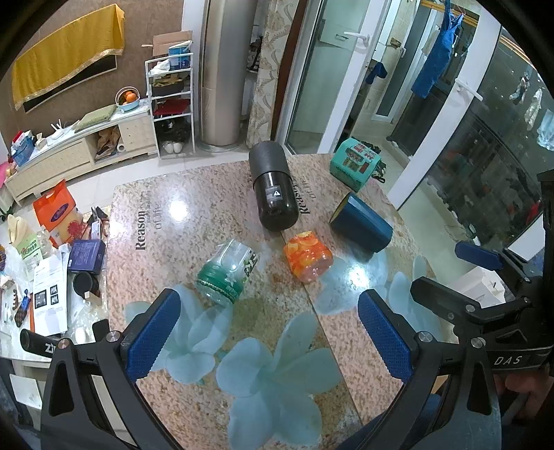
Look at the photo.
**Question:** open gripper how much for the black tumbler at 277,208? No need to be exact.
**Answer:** 7 cm

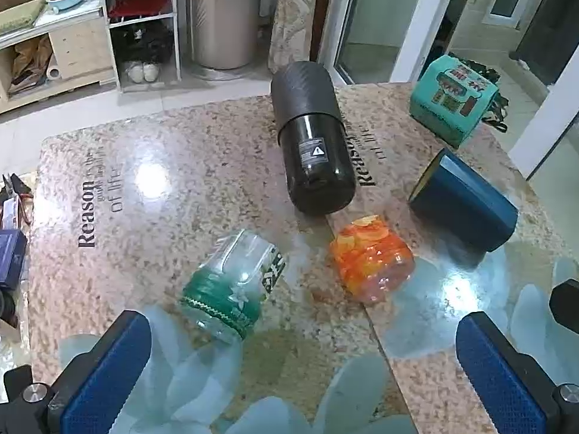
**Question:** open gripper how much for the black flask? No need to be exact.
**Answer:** 7 cm

